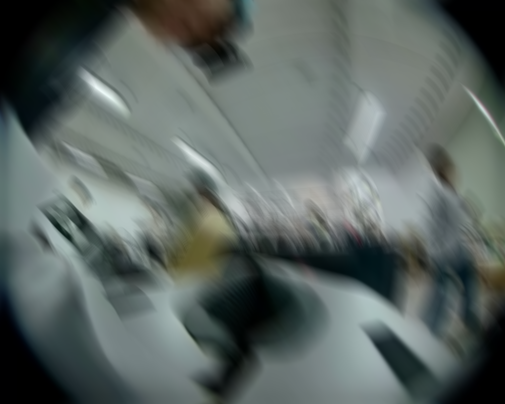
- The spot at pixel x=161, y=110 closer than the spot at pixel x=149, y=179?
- Yes.
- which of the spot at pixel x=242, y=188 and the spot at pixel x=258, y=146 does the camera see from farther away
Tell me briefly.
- That's the spot at pixel x=242, y=188.
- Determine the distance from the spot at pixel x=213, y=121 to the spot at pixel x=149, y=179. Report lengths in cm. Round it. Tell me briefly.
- Roughly 401 centimeters.
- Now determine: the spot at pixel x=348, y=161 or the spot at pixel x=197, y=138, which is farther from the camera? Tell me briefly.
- The spot at pixel x=348, y=161, I'd say.
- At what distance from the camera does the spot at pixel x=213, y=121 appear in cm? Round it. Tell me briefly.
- That's 184 centimeters.
